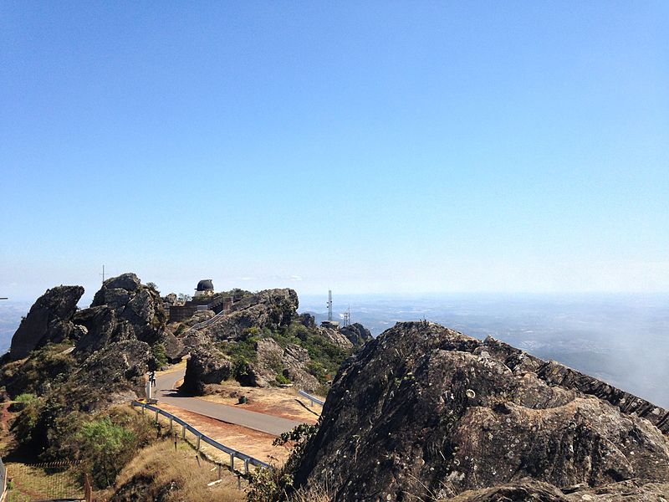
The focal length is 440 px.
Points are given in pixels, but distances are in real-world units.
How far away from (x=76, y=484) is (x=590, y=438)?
21.6 meters

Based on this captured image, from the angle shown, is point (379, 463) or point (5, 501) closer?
point (379, 463)

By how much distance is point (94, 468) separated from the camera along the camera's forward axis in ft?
64.6

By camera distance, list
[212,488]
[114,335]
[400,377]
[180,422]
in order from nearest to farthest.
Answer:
[400,377] → [212,488] → [180,422] → [114,335]

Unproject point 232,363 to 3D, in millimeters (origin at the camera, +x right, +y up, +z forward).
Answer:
(-8761, -9619, 37656)

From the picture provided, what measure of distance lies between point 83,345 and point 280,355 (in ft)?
67.2

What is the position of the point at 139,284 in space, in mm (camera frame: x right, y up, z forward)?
(-24780, -4192, 55875)

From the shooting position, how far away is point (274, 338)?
60.8 metres

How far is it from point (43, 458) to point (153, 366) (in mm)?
17223

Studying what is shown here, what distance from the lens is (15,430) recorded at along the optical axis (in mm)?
26453

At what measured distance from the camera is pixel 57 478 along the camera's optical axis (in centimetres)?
2066

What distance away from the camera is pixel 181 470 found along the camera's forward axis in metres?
15.3

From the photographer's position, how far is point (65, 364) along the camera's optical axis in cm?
4272

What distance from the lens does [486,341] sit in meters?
10.4

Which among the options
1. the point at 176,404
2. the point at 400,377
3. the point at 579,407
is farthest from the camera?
the point at 176,404

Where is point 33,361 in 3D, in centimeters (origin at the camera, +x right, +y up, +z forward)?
(-3011, -1106, 4397)

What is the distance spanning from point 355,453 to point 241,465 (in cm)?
857

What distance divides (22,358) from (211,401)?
30.9 meters

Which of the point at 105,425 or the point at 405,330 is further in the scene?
the point at 105,425

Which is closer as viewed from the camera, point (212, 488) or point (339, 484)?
point (339, 484)

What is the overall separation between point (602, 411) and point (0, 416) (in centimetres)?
3824

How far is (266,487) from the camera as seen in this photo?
32.0 ft

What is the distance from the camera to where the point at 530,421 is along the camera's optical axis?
7414mm
